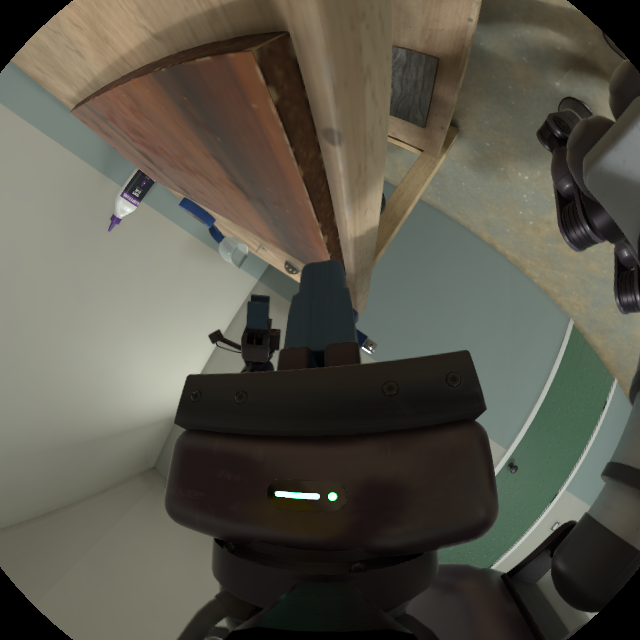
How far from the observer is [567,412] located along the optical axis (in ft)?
3.04

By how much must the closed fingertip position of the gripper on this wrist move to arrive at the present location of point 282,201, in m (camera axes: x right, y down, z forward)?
(-0.028, -0.058, 0.010)

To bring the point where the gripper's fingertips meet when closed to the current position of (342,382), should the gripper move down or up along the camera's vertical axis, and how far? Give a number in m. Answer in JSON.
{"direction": "down", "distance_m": 0.034}

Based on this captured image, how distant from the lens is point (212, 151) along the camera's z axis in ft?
0.38

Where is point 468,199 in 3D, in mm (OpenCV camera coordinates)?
(761, -618, 981)

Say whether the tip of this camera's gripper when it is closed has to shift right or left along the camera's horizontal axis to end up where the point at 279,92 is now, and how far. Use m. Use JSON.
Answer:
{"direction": "left", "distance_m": 0.018}

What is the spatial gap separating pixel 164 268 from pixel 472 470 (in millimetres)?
909

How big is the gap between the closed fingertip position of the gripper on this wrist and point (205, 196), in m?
0.24

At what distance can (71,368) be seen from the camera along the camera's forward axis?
49.4 centimetres

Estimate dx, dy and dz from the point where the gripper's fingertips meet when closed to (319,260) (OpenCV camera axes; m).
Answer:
(-0.005, -0.041, 0.103)

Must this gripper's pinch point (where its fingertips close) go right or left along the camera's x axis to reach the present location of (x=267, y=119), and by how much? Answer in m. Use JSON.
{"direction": "left", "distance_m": 0.023}

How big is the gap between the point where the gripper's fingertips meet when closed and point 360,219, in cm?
7.2

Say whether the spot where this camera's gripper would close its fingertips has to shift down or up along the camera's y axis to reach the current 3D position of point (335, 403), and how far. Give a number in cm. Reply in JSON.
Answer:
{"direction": "down", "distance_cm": 3.9}

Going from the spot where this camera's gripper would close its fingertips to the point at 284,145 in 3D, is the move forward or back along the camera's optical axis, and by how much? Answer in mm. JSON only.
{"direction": "back", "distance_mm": 52}

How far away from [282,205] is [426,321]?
3.868 ft

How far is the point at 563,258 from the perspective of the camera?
0.75 m

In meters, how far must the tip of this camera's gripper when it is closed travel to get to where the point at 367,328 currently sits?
1.12

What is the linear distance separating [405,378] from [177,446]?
0.07m

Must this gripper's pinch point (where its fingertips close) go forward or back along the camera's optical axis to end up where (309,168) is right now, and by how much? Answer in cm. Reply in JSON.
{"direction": "back", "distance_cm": 3.3}

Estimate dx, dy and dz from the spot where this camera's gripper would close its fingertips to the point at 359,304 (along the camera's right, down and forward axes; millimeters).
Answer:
(78, -15, 371)
